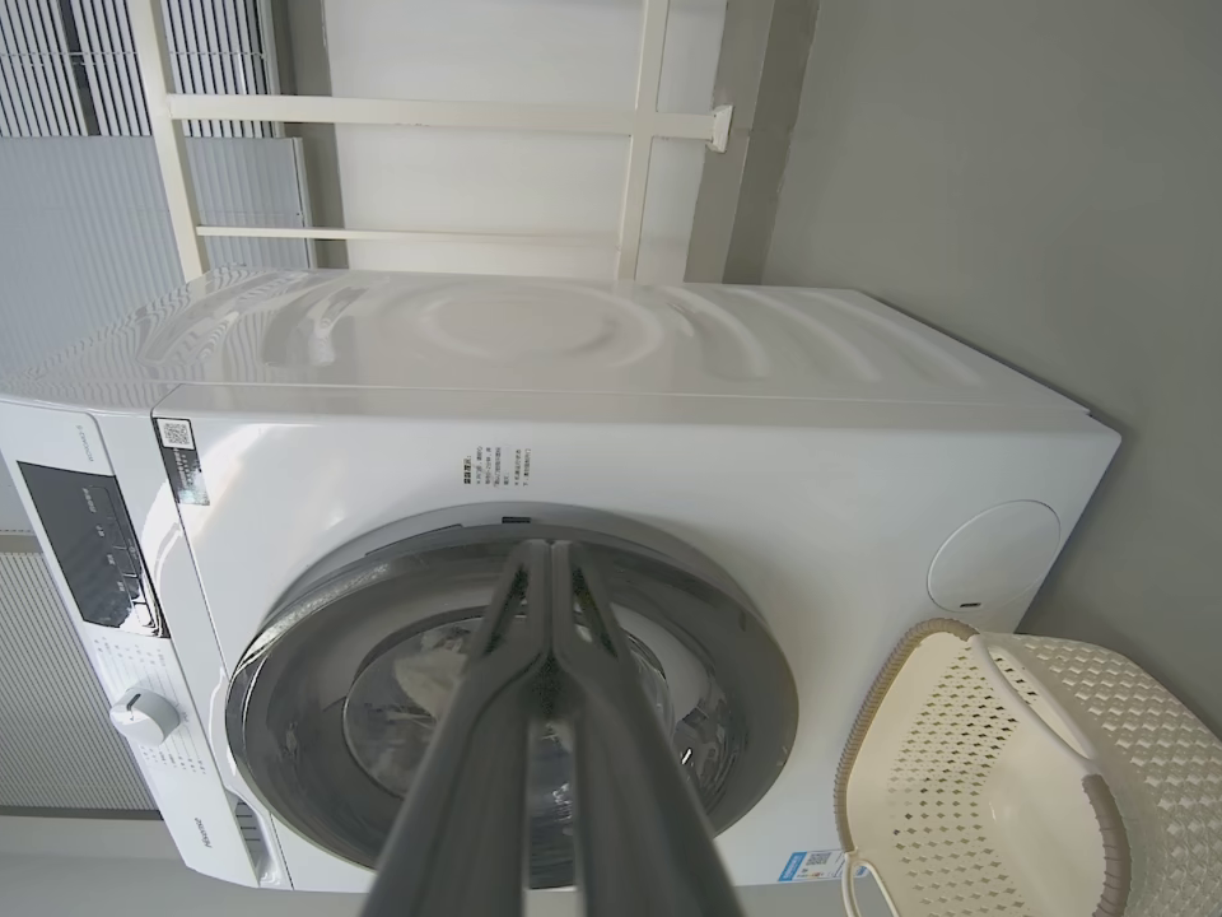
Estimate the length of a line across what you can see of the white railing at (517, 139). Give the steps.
Real size ≈ 88.8 cm
Opposite edges: (154, 139), (726, 139)
Size in the image = 726 - 154 = 572 px
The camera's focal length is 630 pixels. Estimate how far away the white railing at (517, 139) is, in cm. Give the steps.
Distance from the camera = focal length · real size / size in the image = 630 · 88.8 / 572 = 97.8 cm
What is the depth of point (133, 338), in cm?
48.8
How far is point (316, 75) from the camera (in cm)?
100.1
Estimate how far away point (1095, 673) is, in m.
0.382
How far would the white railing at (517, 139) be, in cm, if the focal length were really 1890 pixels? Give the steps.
Distance from the camera = focal length · real size / size in the image = 1890 · 88.8 / 572 = 293.4 cm
